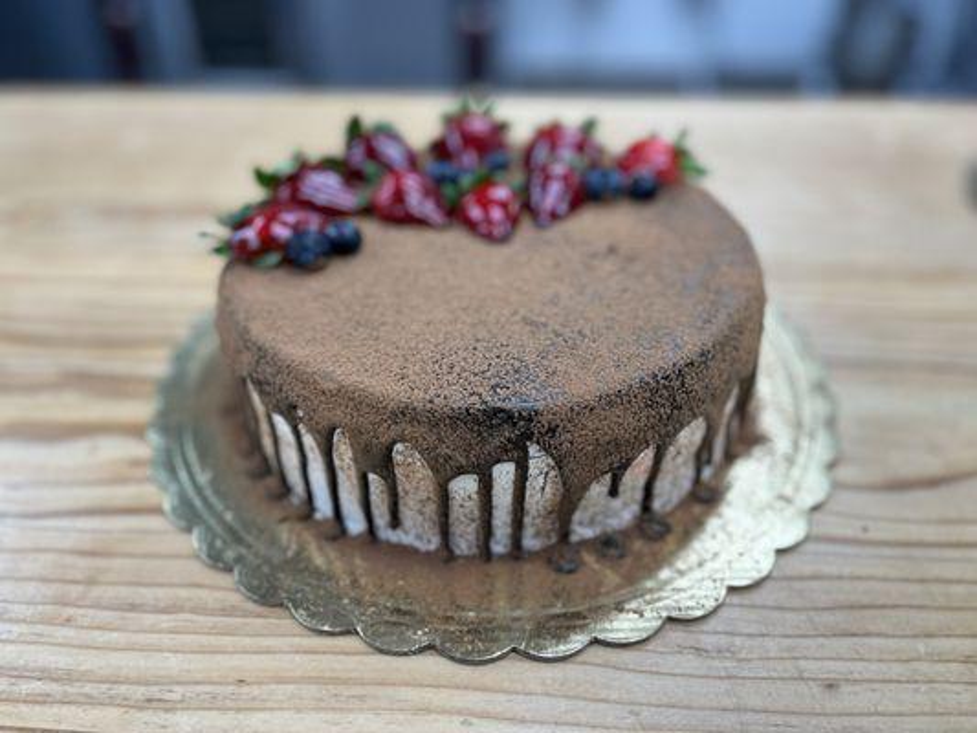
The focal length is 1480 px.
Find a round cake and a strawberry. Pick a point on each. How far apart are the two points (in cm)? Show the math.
Round cake: pixel (503, 374), depth ~ 58.5 cm
Strawberry: pixel (272, 231), depth ~ 63.8 cm
Gap across the image ~ 11.7 cm
Depth gap = 63.8 - 58.5 = 5.3 cm
Straight-line distance = sqrt(gap across the image**2 + depth gap**2) = sqrt(11.7**2 + 5.3**2) = 12.8 cm
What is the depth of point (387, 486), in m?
0.60
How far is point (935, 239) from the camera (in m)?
0.82
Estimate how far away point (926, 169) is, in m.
0.89
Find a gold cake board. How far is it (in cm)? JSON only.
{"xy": [506, 583], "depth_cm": 60.6}
